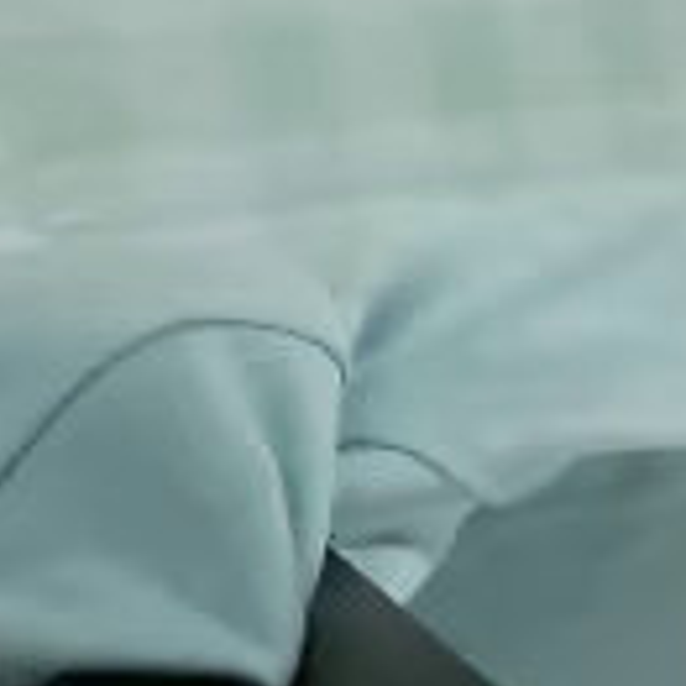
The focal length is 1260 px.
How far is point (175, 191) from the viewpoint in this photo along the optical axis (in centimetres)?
39.4

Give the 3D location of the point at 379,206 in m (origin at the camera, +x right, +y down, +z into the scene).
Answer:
(0.012, -0.046, 0.431)

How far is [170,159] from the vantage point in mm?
396

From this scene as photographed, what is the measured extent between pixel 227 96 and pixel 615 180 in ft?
0.529

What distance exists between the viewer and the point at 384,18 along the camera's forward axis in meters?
0.446

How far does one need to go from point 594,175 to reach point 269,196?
14.0cm

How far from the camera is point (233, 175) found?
1.330ft

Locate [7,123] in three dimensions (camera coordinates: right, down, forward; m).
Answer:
(-0.099, -0.065, 0.370)

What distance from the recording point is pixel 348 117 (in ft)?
1.416

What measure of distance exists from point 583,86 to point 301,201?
0.137 meters

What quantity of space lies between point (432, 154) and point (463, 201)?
0.066ft

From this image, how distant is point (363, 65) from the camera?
17.27 inches

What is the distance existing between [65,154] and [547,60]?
196mm

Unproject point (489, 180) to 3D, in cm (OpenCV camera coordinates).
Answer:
(5.3, -5.8, 45.7)

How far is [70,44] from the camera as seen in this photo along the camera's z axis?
1.262 ft

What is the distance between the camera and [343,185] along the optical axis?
1.397 ft

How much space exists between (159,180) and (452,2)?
14.0 centimetres

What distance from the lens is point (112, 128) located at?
38.7 cm
